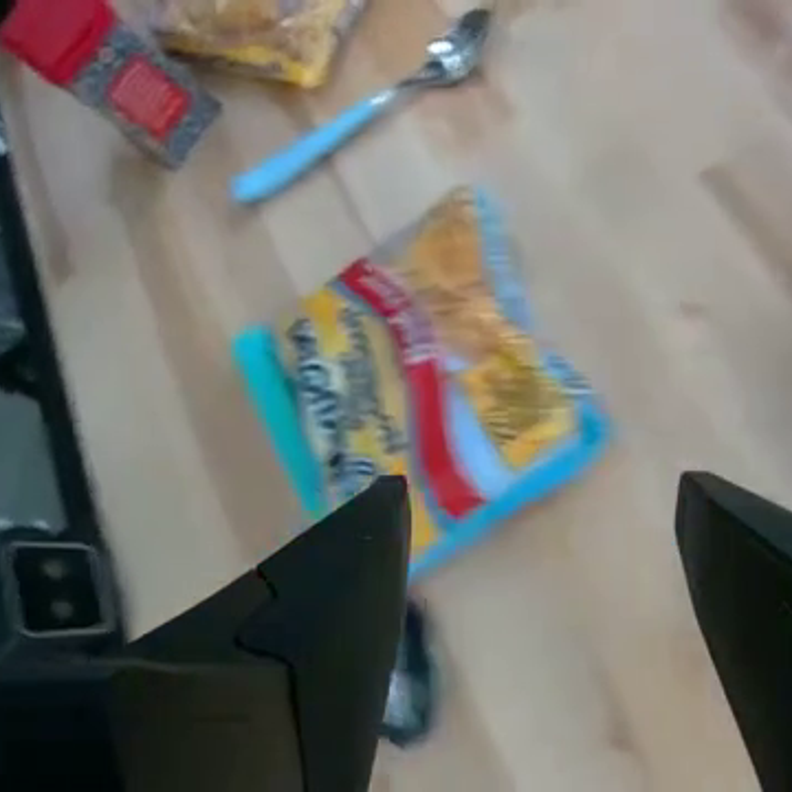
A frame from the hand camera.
In the picture, would the red lid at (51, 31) be moved right or left to get to the beef ramen packet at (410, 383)?
Answer: Right
To put the beef ramen packet at the red lid, which way in the frame must it move? Answer with up or down.
Answer: Up
fingertips past the red lid after moving the gripper 130 mm forward? Write 1 for yes and 0 for no.
Answer: 0
